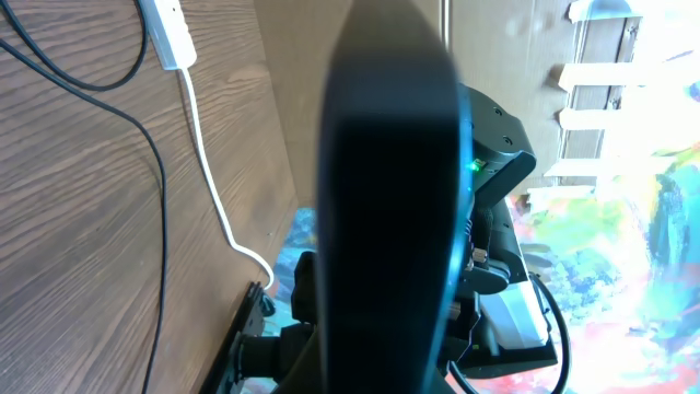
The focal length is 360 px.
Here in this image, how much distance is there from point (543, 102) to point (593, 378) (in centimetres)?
116.5

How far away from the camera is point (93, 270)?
34.7cm

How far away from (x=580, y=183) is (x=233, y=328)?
3.214 feet

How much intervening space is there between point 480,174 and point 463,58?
0.74 meters

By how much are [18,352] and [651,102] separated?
1.24 metres

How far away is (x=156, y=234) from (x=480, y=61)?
0.79 metres

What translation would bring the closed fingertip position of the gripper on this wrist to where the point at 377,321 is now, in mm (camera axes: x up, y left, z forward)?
(15, -5, -42)

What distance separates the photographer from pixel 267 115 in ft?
2.82

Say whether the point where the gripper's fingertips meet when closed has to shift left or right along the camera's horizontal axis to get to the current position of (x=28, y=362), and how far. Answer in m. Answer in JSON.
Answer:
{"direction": "left", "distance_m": 0.257}

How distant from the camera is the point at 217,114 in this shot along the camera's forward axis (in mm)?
613

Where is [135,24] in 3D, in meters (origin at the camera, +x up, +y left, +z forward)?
(0.210, 0.262, 0.427)

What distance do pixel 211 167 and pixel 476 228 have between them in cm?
46.0

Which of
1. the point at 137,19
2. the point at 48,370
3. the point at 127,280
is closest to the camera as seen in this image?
the point at 48,370

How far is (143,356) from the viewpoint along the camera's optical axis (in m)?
0.41

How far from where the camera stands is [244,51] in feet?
2.44

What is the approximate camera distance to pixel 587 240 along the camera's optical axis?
1.10 metres

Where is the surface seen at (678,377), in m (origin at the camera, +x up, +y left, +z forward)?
(-0.692, -1.265, 1.365)

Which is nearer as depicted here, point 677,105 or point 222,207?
point 222,207

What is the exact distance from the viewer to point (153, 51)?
1.502ft

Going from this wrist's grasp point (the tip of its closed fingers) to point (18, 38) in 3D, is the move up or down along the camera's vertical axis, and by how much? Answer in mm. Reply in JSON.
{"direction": "up", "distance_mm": 164}

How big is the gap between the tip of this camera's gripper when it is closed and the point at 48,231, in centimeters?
33.5

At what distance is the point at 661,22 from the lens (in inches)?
31.48

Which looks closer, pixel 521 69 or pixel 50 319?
pixel 50 319

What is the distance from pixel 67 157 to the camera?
32.7 centimetres

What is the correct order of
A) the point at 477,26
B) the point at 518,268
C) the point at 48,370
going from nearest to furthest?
1. the point at 518,268
2. the point at 48,370
3. the point at 477,26

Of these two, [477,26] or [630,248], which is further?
[630,248]

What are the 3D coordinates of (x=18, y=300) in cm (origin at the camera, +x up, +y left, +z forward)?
(-8.1, 26.2, 27.7)
